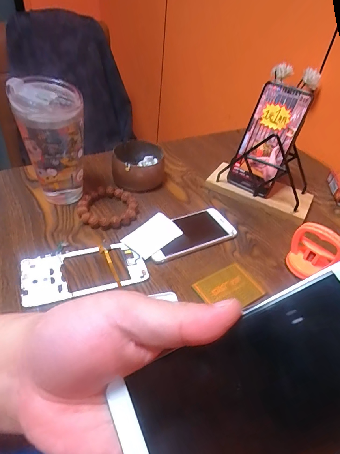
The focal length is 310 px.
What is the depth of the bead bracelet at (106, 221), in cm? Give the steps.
Opposite edges: (76, 208), (138, 208)
Real size ≈ 9.3 cm
Size in the image = 138 - 76 = 62 px
Depth = focal length · real size / size in the image = 310 · 9.3 / 62 = 46.5 cm
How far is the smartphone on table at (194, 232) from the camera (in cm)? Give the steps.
Opposite edges: (151, 258), (235, 228)
Real size ≈ 12.8 cm
Size in the image = √((235 - 151)² + (258 - 228)²) = 89 px
Depth = focal length · real size / size in the image = 310 · 12.8 / 89 = 44.6 cm
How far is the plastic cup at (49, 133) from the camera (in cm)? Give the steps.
Opposite edges: (34, 76), (76, 202)
Real size ≈ 18.7 cm
Size in the image = √((76 - 34)² + (202 - 76)²) = 133 px
Depth = focal length · real size / size in the image = 310 · 18.7 / 133 = 43.6 cm
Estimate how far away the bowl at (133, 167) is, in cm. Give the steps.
Opposite edges: (111, 166), (164, 166)
Real size ≈ 9.1 cm
Size in the image = 164 - 111 = 53 px
Depth = focal length · real size / size in the image = 310 · 9.1 / 53 = 53.2 cm
